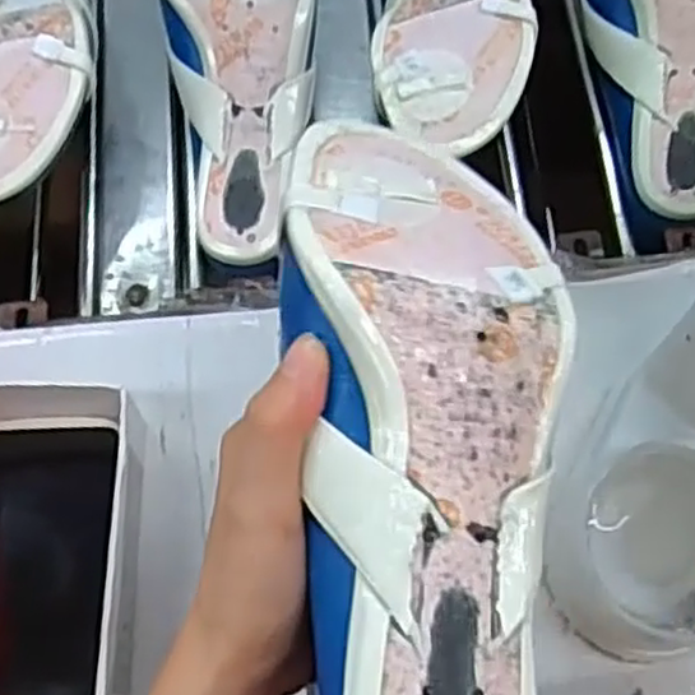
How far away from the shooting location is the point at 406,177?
329 millimetres

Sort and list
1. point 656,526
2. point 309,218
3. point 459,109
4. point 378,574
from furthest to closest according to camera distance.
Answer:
point 459,109 > point 656,526 > point 309,218 > point 378,574

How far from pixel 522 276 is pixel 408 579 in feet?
0.354

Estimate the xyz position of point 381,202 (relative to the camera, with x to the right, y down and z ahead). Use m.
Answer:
(0.012, -0.050, 0.312)

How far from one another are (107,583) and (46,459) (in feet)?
0.286

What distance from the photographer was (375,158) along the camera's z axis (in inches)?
13.17

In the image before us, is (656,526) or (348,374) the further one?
(656,526)

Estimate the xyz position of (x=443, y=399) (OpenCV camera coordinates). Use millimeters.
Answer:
(30, 16, 278)

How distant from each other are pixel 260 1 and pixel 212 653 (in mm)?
388

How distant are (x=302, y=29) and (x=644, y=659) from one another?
1.288ft

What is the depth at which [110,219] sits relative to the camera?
1.867ft

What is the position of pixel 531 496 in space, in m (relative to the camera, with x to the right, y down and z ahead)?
(0.058, 0.047, 0.282)

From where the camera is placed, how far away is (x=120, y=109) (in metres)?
0.603

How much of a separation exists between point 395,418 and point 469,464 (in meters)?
0.027

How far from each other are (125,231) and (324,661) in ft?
1.175

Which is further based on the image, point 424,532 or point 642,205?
point 642,205

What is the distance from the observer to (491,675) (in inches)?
10.19

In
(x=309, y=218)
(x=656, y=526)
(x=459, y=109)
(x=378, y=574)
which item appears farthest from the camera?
(x=459, y=109)

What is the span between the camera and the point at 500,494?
0.278 m

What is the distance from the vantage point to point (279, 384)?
28.4 cm

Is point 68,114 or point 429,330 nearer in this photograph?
point 429,330

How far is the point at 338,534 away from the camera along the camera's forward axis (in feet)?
0.905

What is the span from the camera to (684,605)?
39.8 centimetres
